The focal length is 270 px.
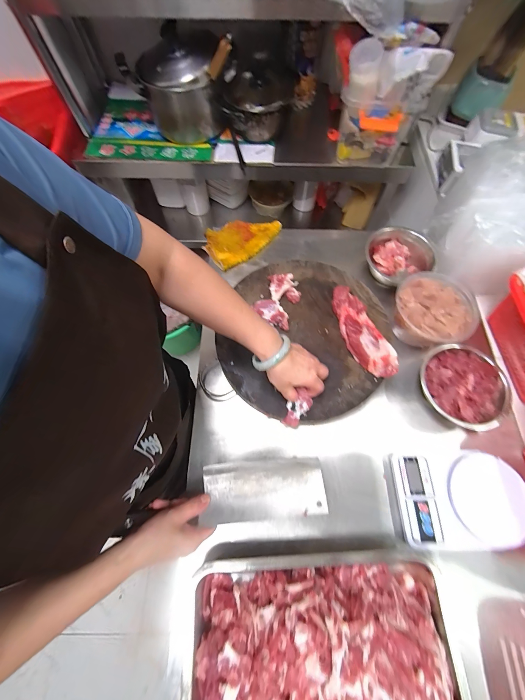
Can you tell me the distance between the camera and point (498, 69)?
25.36 inches

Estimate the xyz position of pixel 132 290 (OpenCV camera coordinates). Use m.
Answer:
(-0.123, -0.056, 0.255)

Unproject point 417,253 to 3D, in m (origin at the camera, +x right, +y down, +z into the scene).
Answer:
(0.339, -0.210, 0.589)

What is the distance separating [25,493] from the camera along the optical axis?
174 millimetres

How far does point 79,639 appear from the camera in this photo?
39.83 inches

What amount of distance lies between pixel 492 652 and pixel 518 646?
39 millimetres

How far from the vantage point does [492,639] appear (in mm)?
415

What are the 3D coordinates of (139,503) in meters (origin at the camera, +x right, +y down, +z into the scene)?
(-0.174, 0.218, 0.381)

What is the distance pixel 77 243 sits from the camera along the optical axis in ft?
0.688

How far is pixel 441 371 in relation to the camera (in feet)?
1.587

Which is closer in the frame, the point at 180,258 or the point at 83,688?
the point at 180,258

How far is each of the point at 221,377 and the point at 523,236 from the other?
0.580 meters

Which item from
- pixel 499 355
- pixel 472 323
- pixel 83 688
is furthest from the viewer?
pixel 83 688

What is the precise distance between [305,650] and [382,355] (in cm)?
39.8

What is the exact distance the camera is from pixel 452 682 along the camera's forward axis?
32.8 centimetres

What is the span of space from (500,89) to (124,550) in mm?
1186

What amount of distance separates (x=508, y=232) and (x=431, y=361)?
249 millimetres

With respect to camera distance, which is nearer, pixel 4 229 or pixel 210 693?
pixel 4 229

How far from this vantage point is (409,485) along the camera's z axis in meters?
0.437

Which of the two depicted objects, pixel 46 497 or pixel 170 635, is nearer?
pixel 46 497

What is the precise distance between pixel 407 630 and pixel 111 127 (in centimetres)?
128.6

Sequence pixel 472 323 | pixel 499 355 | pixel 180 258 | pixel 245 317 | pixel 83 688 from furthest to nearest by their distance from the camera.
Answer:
pixel 83 688, pixel 499 355, pixel 472 323, pixel 245 317, pixel 180 258

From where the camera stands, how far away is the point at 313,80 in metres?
0.775
